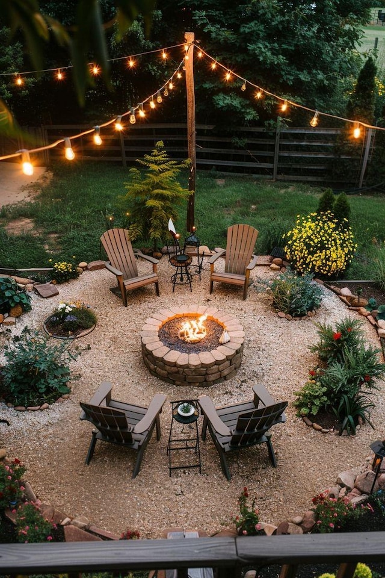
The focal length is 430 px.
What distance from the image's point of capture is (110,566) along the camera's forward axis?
0.95 metres

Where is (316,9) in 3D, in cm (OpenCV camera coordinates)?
(306, -688, 1066)

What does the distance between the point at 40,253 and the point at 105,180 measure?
4.54 metres

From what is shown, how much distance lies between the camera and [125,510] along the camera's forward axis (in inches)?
138

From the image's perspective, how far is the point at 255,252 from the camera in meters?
7.72

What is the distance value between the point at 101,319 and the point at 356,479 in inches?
149

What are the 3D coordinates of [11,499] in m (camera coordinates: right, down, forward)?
(-1.39, 1.62, 3.32)

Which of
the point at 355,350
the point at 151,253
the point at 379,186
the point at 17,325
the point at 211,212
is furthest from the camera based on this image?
the point at 379,186

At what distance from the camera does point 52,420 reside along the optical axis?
14.4ft

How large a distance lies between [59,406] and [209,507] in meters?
1.96

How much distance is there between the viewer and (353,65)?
11.9 meters

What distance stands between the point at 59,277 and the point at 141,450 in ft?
12.7

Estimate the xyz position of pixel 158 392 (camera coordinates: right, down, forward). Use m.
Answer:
(-0.37, 1.14, 4.73)

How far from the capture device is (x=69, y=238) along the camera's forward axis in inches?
325

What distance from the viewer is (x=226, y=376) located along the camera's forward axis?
4.98m

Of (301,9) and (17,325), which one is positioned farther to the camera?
(301,9)

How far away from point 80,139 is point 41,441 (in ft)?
37.1

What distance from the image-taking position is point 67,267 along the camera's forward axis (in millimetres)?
6922

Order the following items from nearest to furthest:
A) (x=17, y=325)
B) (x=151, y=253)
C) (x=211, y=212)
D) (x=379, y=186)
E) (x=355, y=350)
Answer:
(x=355, y=350) → (x=17, y=325) → (x=151, y=253) → (x=211, y=212) → (x=379, y=186)

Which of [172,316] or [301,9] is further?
[301,9]

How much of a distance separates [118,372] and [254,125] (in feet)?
32.1

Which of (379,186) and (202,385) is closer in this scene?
(202,385)

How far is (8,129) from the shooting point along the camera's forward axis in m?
0.65
